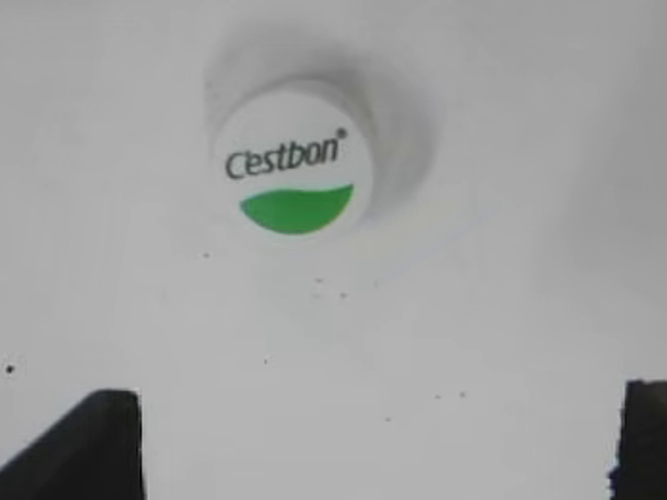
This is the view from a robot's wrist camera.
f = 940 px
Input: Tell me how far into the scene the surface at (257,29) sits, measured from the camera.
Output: 17.2 cm
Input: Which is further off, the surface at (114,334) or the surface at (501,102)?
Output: the surface at (114,334)
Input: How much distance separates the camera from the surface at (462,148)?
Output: 17.3 cm
